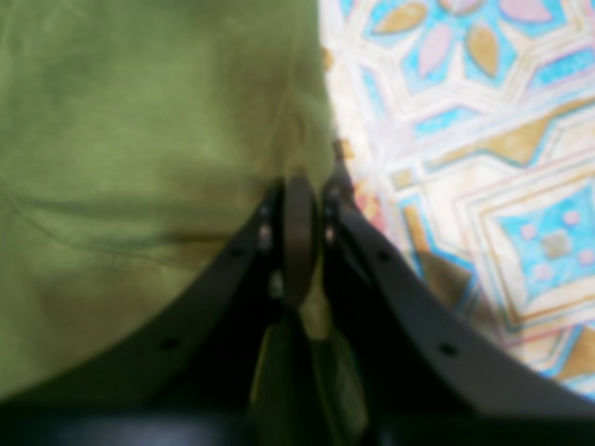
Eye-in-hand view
Operator: At what distance from the camera does pixel 203,65 appear?
Robot: about 12.6 cm
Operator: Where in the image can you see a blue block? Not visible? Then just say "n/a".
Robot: n/a
Operator: Calculate the distance from pixel 431,54 to pixel 72,107.
Robot: about 13.5 cm
Operator: depth of the cloth at 66,155
Not visible? Then just say "n/a".
Robot: about 13.2 cm
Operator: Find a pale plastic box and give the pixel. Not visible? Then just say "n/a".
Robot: n/a
